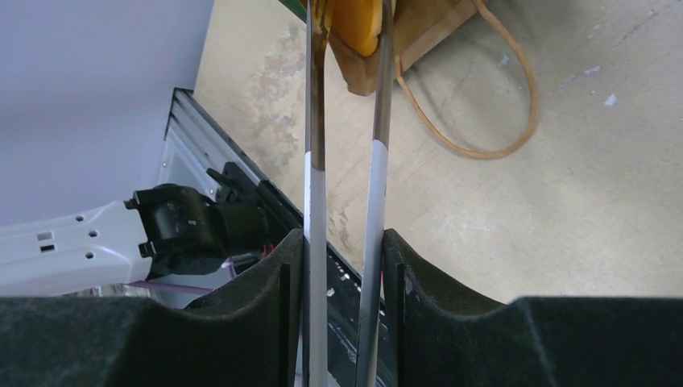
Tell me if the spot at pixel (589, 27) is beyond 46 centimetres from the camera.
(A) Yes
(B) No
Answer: B
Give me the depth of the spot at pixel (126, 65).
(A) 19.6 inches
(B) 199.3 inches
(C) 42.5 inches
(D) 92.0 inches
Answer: A
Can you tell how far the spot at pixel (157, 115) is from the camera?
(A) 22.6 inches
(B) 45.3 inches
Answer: A
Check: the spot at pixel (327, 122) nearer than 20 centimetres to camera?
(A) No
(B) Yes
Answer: A
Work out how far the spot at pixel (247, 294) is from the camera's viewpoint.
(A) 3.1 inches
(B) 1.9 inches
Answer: A
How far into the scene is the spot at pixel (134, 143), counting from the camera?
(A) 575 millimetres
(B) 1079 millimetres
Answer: A
